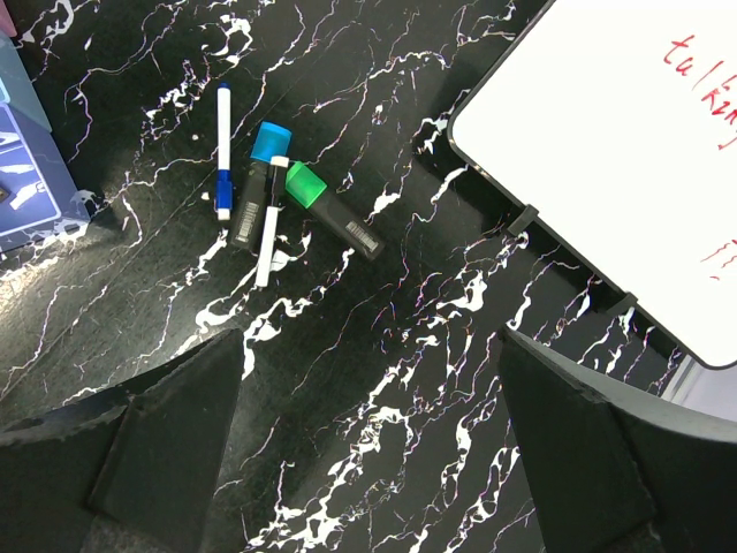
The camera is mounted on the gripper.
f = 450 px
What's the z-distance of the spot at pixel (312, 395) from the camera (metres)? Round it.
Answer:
0.40 m
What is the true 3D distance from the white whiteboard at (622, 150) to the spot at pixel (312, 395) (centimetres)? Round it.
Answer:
34 cm
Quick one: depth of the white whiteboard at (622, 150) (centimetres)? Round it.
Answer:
39 cm
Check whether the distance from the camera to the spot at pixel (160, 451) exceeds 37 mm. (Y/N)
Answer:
Y
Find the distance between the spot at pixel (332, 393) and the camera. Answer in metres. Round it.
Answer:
0.40 m
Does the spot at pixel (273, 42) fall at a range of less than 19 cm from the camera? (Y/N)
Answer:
N
